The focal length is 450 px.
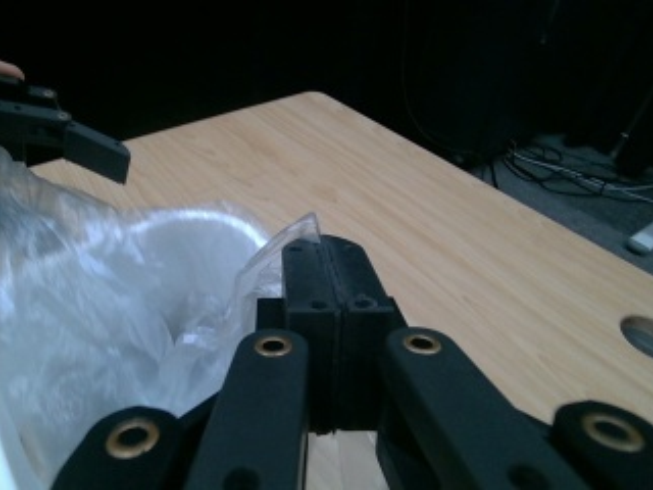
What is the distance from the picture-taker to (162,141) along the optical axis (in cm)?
56.2

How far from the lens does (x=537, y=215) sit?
0.527 m

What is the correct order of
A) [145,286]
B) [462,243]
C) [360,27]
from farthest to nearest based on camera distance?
[360,27] → [462,243] → [145,286]

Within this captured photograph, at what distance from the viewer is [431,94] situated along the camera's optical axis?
163.1cm

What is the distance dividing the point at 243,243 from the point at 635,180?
7.148 feet

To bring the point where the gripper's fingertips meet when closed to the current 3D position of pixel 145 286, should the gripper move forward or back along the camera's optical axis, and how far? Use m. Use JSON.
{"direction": "forward", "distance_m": 0.081}

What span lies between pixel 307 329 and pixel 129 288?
13.6 cm

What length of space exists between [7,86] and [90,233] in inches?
5.04

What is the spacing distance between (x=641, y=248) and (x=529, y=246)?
55.16 inches

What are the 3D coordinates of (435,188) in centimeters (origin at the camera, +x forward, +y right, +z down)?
(54.4, 12.8, -6.7)

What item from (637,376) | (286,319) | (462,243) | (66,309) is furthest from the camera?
(462,243)

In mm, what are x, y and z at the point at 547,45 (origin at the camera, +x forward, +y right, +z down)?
(1560, 738, -669)

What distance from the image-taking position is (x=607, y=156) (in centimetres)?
207.7

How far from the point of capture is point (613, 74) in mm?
1911

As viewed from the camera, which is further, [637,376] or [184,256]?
[637,376]

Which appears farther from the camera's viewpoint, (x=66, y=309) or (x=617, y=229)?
(x=617, y=229)

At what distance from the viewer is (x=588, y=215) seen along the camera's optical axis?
174.5cm

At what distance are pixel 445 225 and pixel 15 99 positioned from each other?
1.326 ft

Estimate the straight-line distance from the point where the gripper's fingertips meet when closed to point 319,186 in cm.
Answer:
41.6

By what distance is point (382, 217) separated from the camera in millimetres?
491

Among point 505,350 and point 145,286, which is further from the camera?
point 505,350

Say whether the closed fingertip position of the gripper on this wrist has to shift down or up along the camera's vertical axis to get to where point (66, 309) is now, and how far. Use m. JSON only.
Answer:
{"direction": "down", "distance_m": 0.020}

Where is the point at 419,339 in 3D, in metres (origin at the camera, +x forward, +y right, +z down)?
(0.074, 0.015, 0.015)

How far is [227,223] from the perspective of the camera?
0.210m

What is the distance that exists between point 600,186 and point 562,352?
5.800ft

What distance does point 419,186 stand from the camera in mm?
545

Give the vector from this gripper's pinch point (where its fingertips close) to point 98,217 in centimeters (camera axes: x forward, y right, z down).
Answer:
(7.7, -9.9, -1.9)
